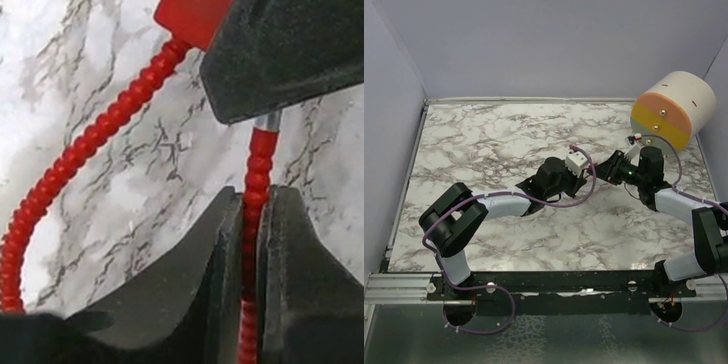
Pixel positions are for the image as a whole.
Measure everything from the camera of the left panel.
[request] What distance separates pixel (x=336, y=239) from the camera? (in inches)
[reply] Looks like 9.4 inches.
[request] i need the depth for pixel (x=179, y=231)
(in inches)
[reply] Close to 9.7 inches.
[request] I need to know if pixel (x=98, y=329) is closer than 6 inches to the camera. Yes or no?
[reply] yes
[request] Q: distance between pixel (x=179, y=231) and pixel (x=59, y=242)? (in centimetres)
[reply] Around 4.4 centimetres, point to point.
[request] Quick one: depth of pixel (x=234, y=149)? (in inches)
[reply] Close to 9.9 inches.
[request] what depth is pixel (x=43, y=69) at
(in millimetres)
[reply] It's roughly 267 millimetres from the lens.
